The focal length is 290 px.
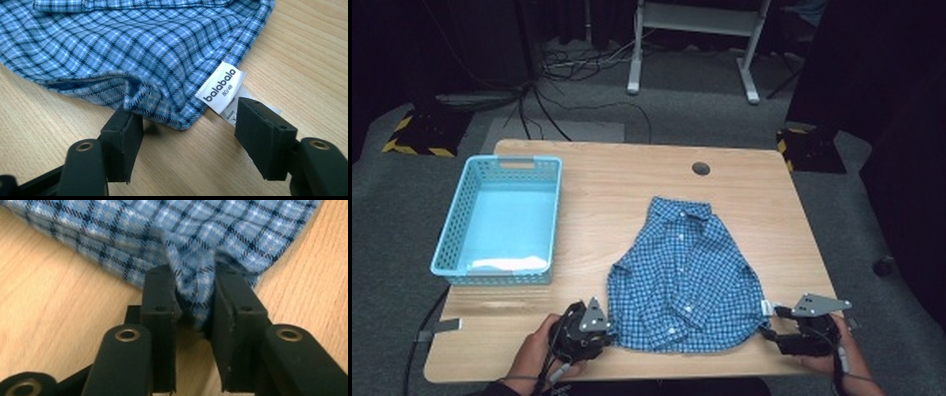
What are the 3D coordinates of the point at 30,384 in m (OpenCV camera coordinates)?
(-0.029, 0.018, 0.059)

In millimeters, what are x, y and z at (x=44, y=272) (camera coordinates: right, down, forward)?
(-55, -11, 121)

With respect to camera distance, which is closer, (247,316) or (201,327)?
(247,316)

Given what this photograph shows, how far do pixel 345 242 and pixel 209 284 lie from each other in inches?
3.01

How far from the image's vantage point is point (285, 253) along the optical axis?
126mm

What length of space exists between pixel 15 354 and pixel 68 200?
6.2cm

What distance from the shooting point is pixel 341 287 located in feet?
0.415

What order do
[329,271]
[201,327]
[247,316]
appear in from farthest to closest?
[329,271], [201,327], [247,316]

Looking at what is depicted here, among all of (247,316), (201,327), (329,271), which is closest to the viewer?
(247,316)

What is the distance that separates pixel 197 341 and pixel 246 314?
1.45 inches

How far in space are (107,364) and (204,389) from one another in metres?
0.062

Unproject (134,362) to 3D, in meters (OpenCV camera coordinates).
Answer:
(-0.008, 0.014, 0.062)

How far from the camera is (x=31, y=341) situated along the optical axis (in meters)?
0.113

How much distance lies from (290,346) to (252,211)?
64 millimetres

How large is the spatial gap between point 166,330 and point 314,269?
8.4 centimetres

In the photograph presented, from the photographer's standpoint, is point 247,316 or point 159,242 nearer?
point 247,316

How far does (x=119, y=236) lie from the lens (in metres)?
0.102

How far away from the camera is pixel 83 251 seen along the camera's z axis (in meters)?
0.110

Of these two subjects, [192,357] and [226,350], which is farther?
[192,357]

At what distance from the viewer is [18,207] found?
0.101 m

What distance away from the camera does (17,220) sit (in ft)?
0.414

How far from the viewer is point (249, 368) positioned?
79 millimetres

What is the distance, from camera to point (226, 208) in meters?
0.114
